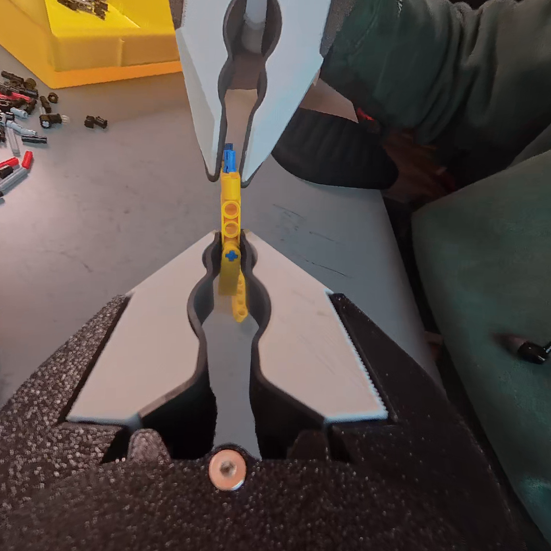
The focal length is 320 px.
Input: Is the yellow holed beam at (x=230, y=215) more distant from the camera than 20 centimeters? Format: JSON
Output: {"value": false}
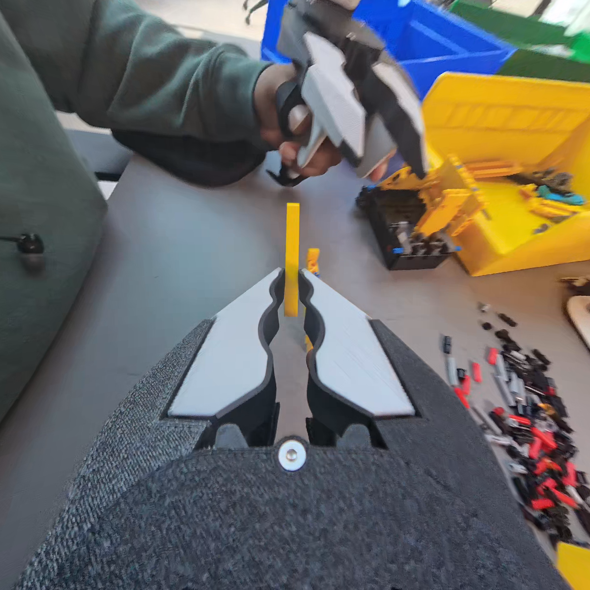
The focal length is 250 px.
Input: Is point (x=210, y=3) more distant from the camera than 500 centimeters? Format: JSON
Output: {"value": false}
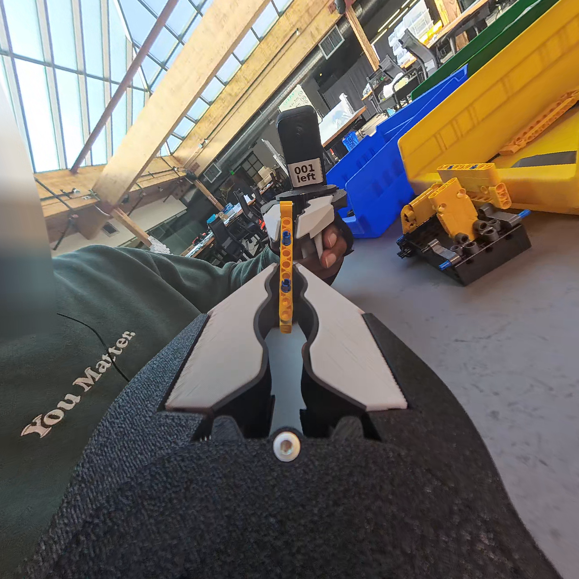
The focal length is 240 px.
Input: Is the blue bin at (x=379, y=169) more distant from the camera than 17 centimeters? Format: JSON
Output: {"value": true}
